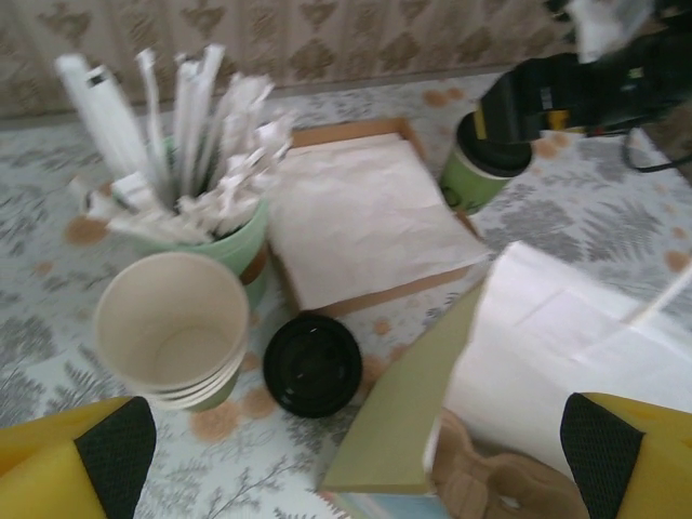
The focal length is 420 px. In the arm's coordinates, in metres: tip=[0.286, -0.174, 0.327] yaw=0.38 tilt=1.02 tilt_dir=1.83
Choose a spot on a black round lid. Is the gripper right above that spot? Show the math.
Black round lid: at (314, 362)
Going straight down, the gripper lands at: (284, 490)
Error right in the image ≈ 0.018 m
Error up in the image ≈ 0.105 m
Image right, in the arm's axes = (cos(yaw), sin(yaw)) = (cos(0.38), sin(0.38)) = (0.929, 0.371)
Image up, in the arm's axes = (-sin(yaw), cos(yaw)) = (-0.371, 0.929)
Move = error right · image right + error up · image up = 0.018 · (0.929, 0.371) + 0.105 · (-0.371, 0.929) = (-0.022, 0.104) m
Goal = tip + move = (0.286, -0.174) + (-0.022, 0.104) = (0.264, -0.070) m
Distance to move = √((-0.022)² + 0.104²) = 0.106 m
Lined up (within 0.02 m)? 0.106 ≥ 0.02, so no
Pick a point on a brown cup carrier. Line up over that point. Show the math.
Brown cup carrier: at (505, 486)
Going straight down, the gripper lands at: (284, 490)
Error right in the image ≈ 0.188 m
Error up in the image ≈ 0.002 m
Image right, in the arm's axes = (cos(yaw), sin(yaw)) = (cos(0.38), sin(0.38)) = (0.929, 0.371)
Image up, in the arm's axes = (-sin(yaw), cos(yaw)) = (-0.371, 0.929)
Move = error right · image right + error up · image up = 0.188 · (0.929, 0.371) + 0.002 · (-0.371, 0.929) = (0.174, 0.072) m
Goal = tip + move = (0.286, -0.174) + (0.174, 0.072) = (0.460, -0.102) m
Distance to move = √(0.174² + 0.072²) = 0.188 m
Lined up to begin with (within 0.02 m)? 0.188 ≥ 0.02, so no
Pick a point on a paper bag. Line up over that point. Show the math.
Paper bag: at (551, 337)
Going straight down, the gripper lands at: (284, 490)
Error right in the image ≈ 0.123 m
Error up in the image ≈ 0.060 m
Image right, in the arm's axes = (cos(yaw), sin(yaw)) = (cos(0.38), sin(0.38)) = (0.929, 0.371)
Image up, in the arm's axes = (-sin(yaw), cos(yaw)) = (-0.371, 0.929)
Move = error right · image right + error up · image up = 0.123 · (0.929, 0.371) + 0.060 · (-0.371, 0.929) = (0.092, 0.101) m
Goal = tip + move = (0.286, -0.174) + (0.092, 0.101) = (0.378, -0.073) m
Distance to move = √(0.092² + 0.101²) = 0.137 m
Lined up to begin with (within 0.02 m)? 0.137 ≥ 0.02, so no
